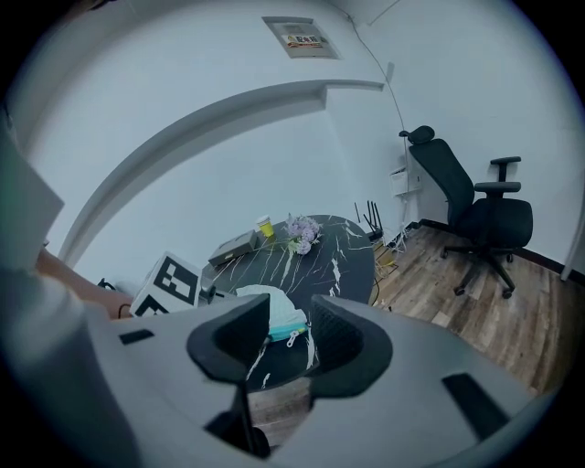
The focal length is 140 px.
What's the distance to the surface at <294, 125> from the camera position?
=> ~779mm
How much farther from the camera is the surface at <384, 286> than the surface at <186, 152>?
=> ~189mm
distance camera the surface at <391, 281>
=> ~822mm
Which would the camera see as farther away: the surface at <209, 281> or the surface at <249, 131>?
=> the surface at <249, 131>
